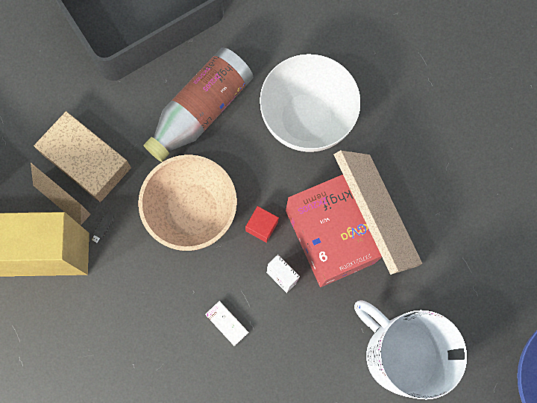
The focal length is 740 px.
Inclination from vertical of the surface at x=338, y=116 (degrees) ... 39
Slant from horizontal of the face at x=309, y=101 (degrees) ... 0
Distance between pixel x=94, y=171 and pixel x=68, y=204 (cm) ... 5.0
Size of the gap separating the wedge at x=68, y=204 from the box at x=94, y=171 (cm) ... 1.8
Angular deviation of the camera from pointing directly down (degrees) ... 13
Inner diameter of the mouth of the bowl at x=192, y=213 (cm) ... 10.5
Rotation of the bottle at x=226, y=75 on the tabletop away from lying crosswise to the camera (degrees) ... 50
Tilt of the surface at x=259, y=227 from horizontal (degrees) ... 1
